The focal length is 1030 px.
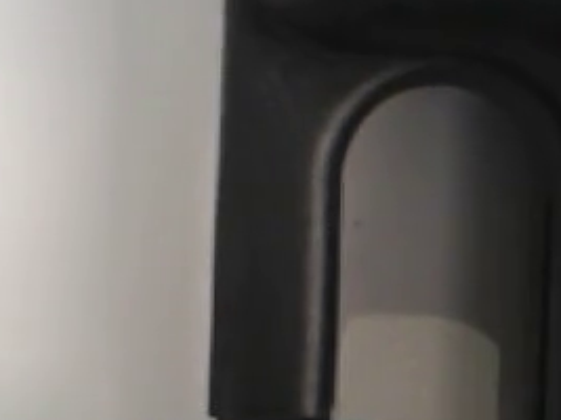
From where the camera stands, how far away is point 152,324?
165 millimetres

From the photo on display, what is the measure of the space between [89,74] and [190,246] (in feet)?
0.10

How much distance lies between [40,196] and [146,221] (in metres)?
0.02

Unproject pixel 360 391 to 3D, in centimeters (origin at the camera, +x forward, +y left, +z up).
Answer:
(15.0, -1.2, -2.7)

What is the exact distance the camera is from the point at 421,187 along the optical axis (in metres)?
0.15

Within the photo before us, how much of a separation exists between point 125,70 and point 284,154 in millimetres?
62

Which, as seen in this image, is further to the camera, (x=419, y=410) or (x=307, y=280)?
(x=419, y=410)

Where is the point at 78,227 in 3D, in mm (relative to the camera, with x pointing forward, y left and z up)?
(166, 33, -3)

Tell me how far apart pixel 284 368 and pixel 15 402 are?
2.85 inches

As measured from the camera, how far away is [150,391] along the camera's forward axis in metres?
0.16

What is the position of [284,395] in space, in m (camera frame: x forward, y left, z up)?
(0.110, 0.000, -0.020)

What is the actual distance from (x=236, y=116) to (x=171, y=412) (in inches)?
2.68

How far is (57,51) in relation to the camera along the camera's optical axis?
0.17 m

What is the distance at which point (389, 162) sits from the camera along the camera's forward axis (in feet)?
0.50

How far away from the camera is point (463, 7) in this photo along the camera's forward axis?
4.04 inches

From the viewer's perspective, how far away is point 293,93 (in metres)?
0.11

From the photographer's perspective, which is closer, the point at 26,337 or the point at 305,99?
the point at 305,99

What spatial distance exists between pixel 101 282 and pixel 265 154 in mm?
63

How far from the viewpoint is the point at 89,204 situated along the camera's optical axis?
166 millimetres

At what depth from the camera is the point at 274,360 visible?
11.0 cm

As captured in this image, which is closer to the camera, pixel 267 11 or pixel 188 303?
pixel 267 11
